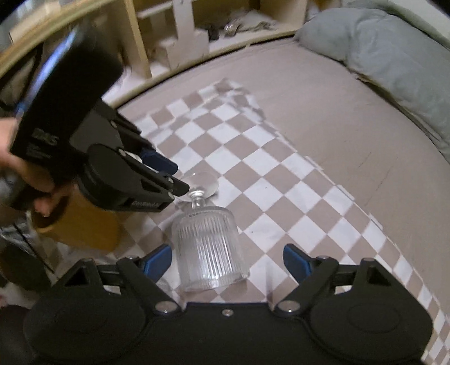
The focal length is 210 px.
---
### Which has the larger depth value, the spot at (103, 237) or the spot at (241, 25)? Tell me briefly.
The spot at (241, 25) is further.

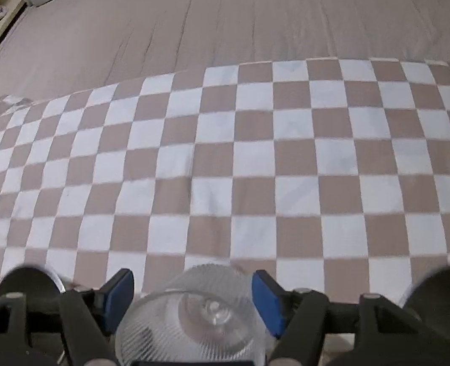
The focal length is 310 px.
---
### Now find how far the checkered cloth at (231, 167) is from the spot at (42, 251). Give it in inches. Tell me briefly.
Roughly 8.8 in in a straight line.

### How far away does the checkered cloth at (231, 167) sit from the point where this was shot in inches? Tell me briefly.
11.8 in.

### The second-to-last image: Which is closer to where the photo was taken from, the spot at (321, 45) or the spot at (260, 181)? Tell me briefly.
The spot at (260, 181) is nearer.

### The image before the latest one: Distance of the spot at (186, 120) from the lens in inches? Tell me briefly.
That's 13.6 in.

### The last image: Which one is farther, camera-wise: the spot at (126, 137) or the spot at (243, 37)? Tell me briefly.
The spot at (243, 37) is farther.

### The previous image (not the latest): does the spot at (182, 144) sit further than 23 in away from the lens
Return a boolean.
False

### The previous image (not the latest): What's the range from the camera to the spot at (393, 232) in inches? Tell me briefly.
Roughly 13.0 in from the viewpoint.

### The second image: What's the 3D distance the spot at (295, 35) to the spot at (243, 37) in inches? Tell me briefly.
Around 3.5 in.

